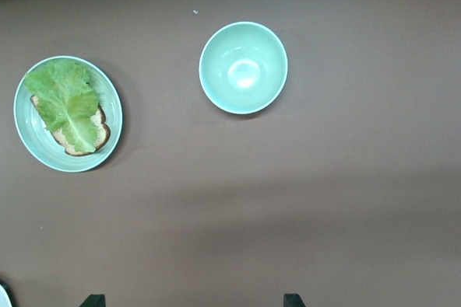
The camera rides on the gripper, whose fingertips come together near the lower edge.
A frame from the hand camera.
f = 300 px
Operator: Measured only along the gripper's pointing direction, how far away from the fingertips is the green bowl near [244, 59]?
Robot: around 34.9 cm
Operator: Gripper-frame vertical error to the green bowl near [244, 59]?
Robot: up: 24.1 cm
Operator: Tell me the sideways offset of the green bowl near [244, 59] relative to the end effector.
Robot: right: 5.8 cm
